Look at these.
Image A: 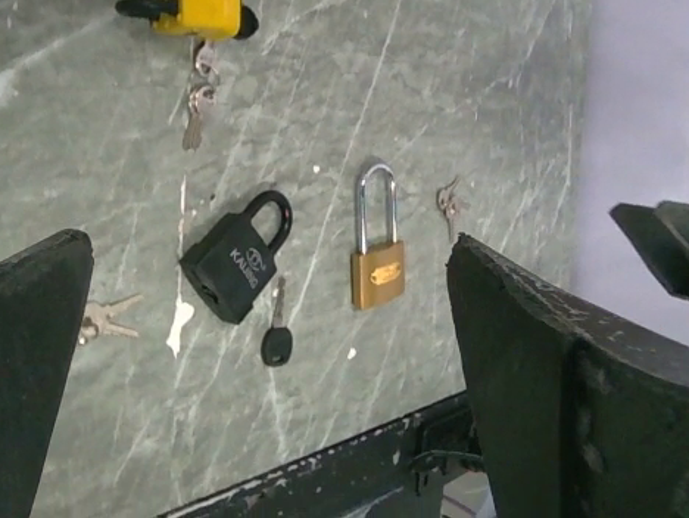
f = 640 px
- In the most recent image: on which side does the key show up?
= left
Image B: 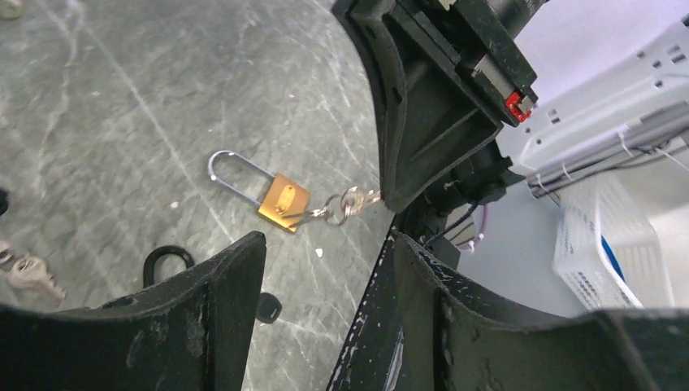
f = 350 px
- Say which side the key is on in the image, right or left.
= left
